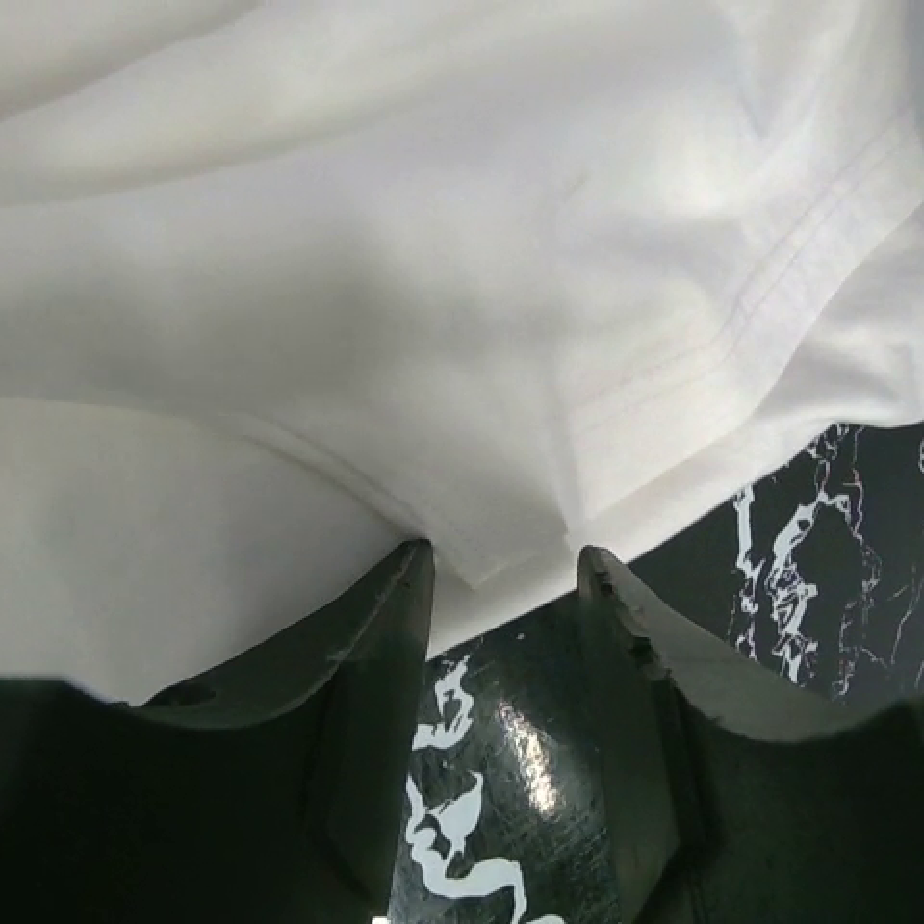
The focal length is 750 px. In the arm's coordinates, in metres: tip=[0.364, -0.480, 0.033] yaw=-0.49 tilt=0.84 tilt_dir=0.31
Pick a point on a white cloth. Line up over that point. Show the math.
White cloth: at (501, 260)
Spot straight below the gripper: (479, 554)
Offset right in the image ~ -0.001 m
Offset up in the image ~ 0.059 m
Image right, in the arm's axes = (cos(yaw), sin(yaw)) = (cos(-0.49), sin(-0.49)) = (0.882, -0.471)
Image up, in the arm's axes = (-sin(yaw), cos(yaw)) = (0.471, 0.882)
Move = offset right * image right + offset up * image up = -0.001 * (0.882, -0.471) + 0.059 * (0.471, 0.882) = (0.027, 0.053) m
Goal = tip + move = (0.364, -0.480) + (0.027, 0.053) = (0.391, -0.427) m
Length of the move = sqrt(0.027**2 + 0.053**2) = 0.059 m
Lined up before moving (within 0.02 m)? 0.059 >= 0.02, so no
